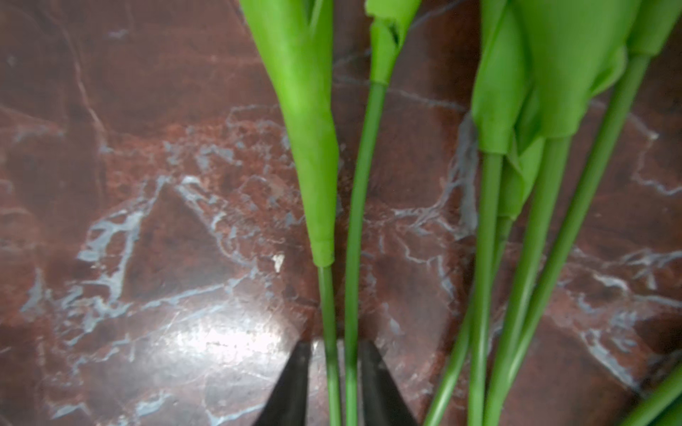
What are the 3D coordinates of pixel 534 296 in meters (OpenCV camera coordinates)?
(0.077, 0.029, 0.091)

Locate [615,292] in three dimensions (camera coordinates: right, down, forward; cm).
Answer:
(11.2, 2.9, 9.4)

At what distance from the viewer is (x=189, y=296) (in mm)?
92

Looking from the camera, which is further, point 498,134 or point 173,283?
point 173,283

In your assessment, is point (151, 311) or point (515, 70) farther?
point (151, 311)

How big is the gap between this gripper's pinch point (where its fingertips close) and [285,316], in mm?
22

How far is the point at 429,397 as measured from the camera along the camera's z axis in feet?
0.338

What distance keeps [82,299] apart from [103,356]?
0.080 feet

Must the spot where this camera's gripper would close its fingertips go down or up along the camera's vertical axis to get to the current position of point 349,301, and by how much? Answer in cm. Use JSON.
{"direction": "up", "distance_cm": 2.1}

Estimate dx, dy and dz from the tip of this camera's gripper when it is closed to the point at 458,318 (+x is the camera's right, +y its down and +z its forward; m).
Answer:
(0.051, -0.012, 0.001)

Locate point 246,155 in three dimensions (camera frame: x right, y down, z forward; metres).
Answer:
(-0.029, -0.019, 0.082)

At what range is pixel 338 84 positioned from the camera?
0.078m

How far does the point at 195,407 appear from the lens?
0.337 feet

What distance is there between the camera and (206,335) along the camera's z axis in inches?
3.77

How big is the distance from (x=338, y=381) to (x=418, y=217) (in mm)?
70

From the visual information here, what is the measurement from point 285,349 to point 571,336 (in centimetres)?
11.7

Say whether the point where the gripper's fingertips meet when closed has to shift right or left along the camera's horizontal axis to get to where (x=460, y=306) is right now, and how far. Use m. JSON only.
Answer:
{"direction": "right", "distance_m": 0.052}

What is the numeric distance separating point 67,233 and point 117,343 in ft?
0.145

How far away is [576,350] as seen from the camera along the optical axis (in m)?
0.099

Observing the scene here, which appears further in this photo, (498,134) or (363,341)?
(363,341)

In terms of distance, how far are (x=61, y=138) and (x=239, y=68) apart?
0.065 metres

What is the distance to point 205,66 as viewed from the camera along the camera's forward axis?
0.252 ft

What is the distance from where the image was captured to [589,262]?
9.2 cm

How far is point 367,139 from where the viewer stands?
75 mm

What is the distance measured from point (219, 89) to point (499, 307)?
127mm
